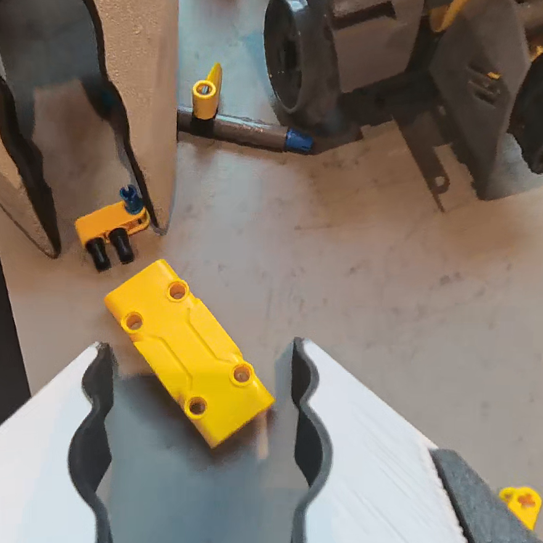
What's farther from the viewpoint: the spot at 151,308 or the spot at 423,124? the spot at 423,124
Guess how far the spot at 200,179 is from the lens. 178 mm
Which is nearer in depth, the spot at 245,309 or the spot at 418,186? the spot at 245,309
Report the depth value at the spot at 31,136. 179 mm
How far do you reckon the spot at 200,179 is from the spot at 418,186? 72 mm
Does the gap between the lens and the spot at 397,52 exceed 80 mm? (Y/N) Y
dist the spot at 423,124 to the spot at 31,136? 134 mm
